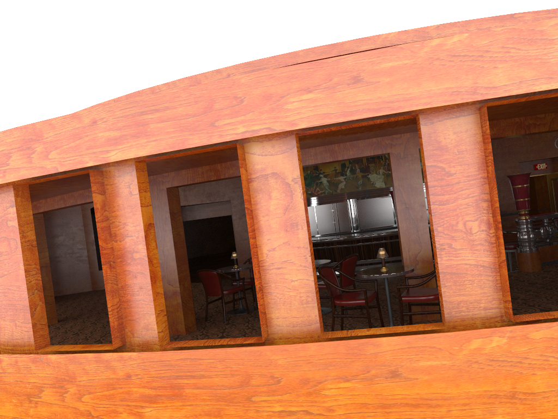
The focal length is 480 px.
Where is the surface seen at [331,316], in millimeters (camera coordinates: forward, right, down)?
(6637, 715, 1379)

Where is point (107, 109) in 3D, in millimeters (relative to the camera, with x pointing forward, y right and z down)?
(3669, -1305, -806)

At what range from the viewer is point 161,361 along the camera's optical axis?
3632 millimetres

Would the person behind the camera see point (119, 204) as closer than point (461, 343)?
No

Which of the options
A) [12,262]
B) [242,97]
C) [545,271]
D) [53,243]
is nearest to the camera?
[242,97]

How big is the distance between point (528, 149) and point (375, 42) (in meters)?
11.1

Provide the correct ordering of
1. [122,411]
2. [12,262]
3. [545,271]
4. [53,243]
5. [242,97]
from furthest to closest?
1. [53,243]
2. [545,271]
3. [12,262]
4. [122,411]
5. [242,97]

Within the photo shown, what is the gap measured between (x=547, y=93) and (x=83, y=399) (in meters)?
4.14

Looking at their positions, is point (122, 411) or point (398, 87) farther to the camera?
point (122, 411)

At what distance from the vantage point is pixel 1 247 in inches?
176

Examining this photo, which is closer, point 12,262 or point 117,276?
point 117,276

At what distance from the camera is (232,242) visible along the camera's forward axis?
28560 mm

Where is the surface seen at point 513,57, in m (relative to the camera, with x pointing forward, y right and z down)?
(3.07, 1.48, -1.01)

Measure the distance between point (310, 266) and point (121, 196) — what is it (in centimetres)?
165

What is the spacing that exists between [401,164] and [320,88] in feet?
9.18

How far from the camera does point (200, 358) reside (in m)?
3.54

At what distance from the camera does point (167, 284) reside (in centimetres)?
678

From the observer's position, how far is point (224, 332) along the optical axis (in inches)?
257

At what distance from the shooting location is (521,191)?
795 centimetres

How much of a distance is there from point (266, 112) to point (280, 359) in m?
1.72

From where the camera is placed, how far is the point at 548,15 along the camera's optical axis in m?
5.75

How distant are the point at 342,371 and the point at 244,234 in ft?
38.6

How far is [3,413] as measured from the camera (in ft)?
14.1
